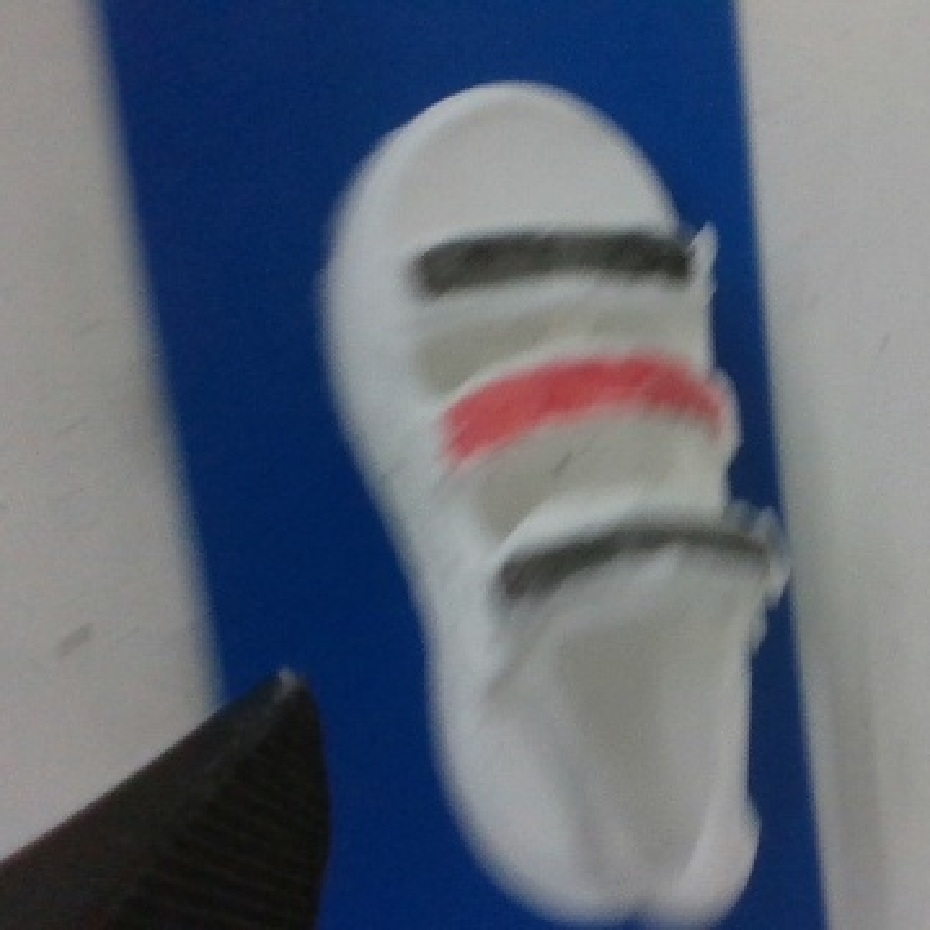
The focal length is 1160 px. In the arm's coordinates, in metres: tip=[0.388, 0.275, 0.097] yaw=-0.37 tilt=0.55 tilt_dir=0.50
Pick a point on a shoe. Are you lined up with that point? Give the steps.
Shoe: at (567, 569)
Going straight down, the gripper lands at: (524, 715)
Error right in the picture ≈ 0.004 m
Error up in the picture ≈ 0.021 m
Picture right, in the arm's axes = (cos(yaw), sin(yaw)) = (cos(-0.37), sin(-0.37)) = (0.932, -0.362)
Picture up, in the arm's axes = (-sin(yaw), cos(yaw)) = (0.362, 0.932)
Move = error right × picture right + error up × picture up = 0.004 × (0.932, -0.362) + 0.021 × (0.362, 0.932) = (0.011, 0.018) m
Target = tip + move = (0.388, 0.275) + (0.011, 0.018) = (0.399, 0.293) m
Length of the move = √(0.011² + 0.018²) = 0.021 m
Lined up (within 0.02 m)? 0.021 ≥ 0.02, so no
